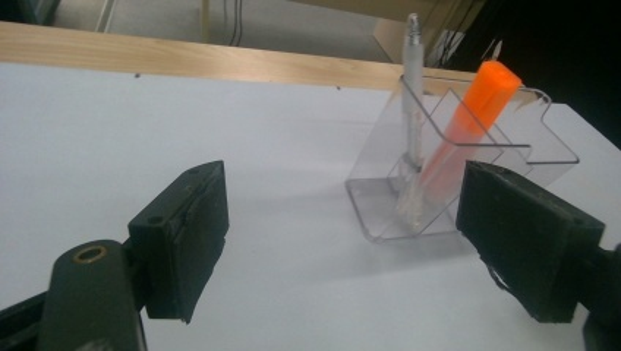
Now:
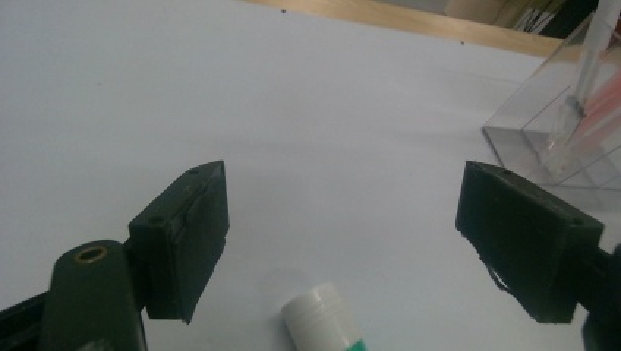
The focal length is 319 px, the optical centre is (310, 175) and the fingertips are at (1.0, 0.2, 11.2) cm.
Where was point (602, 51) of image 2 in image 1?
[418, 113]
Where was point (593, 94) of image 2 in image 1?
[423, 150]
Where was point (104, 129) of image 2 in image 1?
out of view
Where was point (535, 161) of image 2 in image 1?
[393, 214]
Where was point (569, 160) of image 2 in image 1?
[420, 211]
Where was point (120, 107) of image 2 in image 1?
out of view
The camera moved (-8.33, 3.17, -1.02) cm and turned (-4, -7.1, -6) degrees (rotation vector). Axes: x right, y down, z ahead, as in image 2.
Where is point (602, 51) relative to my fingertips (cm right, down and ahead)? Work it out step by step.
Match in image 1: (418, 113)
Lens distortion: small
Corrected for the turn = (418, 113) rotated by (4, 7.1, 6) degrees = (474, 100)
Disparity in x = 474 - 602 = -128 px
Pixels from centre = 474 - 310 = 164 px
Depth = (focal length * move right - pixels from centre * move ahead) / disparity = (319 * (-8.33) - 164 * (-1.02)) / (-128) = (-2657.27 - (-167.28)) / (-128) = -2489.99 / (-128) = 19.5 cm
Right of the camera ≈ 18.0 cm
Down from the camera ≈ -7.6 cm
Offset = (right, down, depth) - fingertips = (18.0, -7.6, 19.5) - (1.0, 0.2, 11.2) = (17.0, -7.8, 8.3) cm
Between the fingers? no
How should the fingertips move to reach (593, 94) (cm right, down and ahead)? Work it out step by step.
Match in image 1: (423, 150)
Lens distortion: small
Corrected for the turn = (423, 150) rotated by (4, 7.1, 6) degrees = (474, 140)
Disparity in x = 474 - 593 = -119 px
Pixels from centre = 474 - 310 = 164 px
Depth = (focal length * move right - pixels from centre * move ahead) / disparity = (319 * (-8.33) - 164 * (-1.02)) / (-119) = (-2657.27 - (-167.28)) / (-119) = -2489.99 / (-119) = 20.9 cm
Right of the camera ≈ 18.8 cm
Down from the camera ≈ -5.4 cm
Offset = (right, down, depth) - fingertips = (18.8, -5.4, 20.9) - (1.0, 0.2, 11.2) = (17.8, -5.6, 9.7) cm
Between the fingers? no
